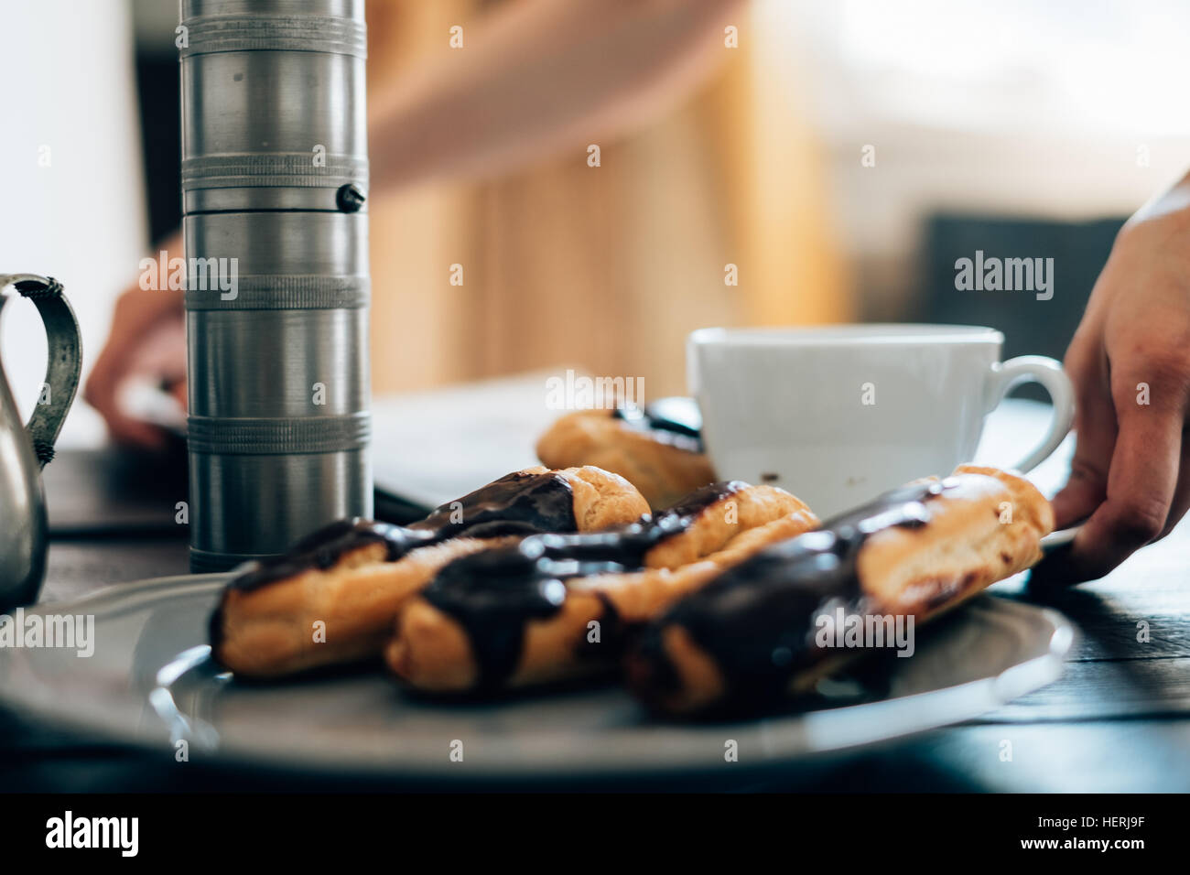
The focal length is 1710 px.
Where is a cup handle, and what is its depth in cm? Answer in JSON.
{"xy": [1051, 386], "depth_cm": 55.3}
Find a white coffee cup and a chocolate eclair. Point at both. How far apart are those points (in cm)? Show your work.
White coffee cup: pixel (858, 404), depth ≈ 55.0 cm
Chocolate eclair: pixel (392, 567), depth ≈ 40.7 cm
Gap across the image ≈ 14.0 cm
Depth gap = 55.0 - 40.7 = 14.3 cm
Distance = √(gap across the image² + depth gap²) = √(14.0² + 14.3²) = 20.0 cm
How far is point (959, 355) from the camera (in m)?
0.55
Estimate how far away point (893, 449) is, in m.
0.55
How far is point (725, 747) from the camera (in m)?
0.35
